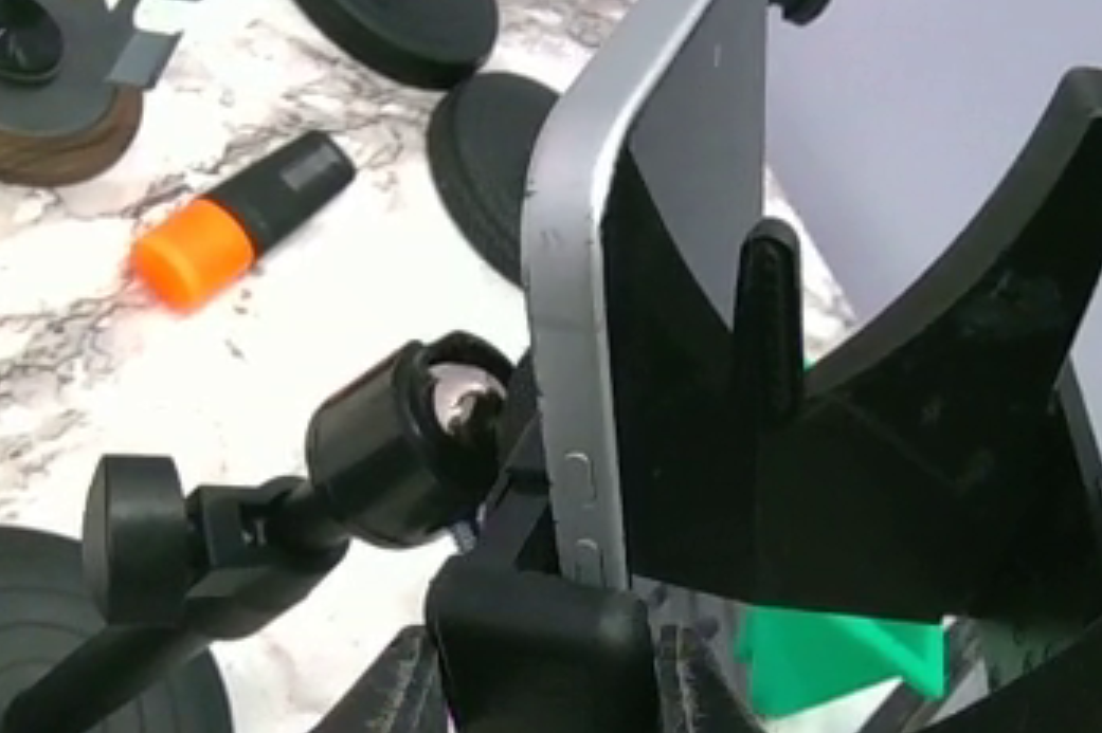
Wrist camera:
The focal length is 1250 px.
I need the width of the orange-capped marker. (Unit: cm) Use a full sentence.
Width-wise, the orange-capped marker comes in at 2.6 cm.

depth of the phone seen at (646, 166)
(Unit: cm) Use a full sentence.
The camera is separated from the phone seen at (646, 166) by 12.7 cm.

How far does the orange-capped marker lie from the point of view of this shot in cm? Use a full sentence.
The depth of the orange-capped marker is 39.8 cm.

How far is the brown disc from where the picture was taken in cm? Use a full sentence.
The brown disc is at a depth of 38.0 cm.

